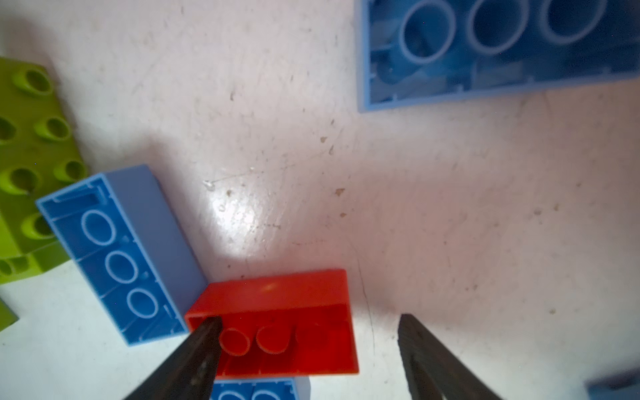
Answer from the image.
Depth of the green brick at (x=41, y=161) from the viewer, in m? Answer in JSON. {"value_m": 0.08}
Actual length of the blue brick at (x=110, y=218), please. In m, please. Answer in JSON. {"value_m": 0.06}
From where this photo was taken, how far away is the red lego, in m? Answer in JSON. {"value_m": 0.08}
